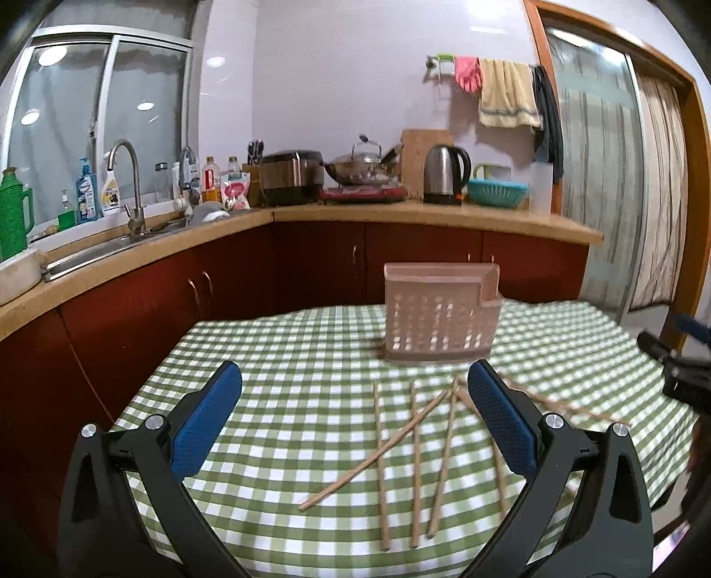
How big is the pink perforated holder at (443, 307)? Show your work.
Physical size ≈ 15.6 cm
Edges: (443, 263), (443, 362)
Size in pixels = 362 - 263 = 99 px
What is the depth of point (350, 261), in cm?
92.0
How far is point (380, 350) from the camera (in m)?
0.461
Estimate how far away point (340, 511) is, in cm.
19.8
